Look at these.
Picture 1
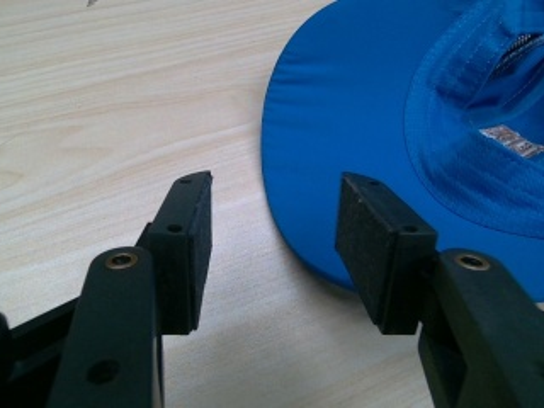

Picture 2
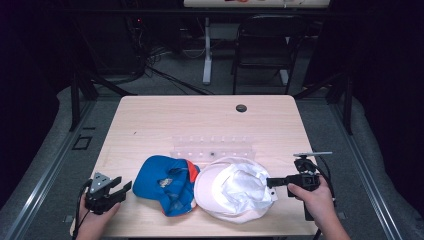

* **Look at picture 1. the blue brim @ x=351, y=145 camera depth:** 0.17 m
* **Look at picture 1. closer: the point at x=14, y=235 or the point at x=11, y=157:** The point at x=14, y=235
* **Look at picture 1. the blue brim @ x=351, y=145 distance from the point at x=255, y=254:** 0.07 m
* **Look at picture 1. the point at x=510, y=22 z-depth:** 0.17 m
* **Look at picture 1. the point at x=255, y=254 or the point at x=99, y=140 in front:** The point at x=255, y=254
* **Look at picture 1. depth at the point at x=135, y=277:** 0.07 m
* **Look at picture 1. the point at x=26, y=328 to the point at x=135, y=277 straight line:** 0.02 m
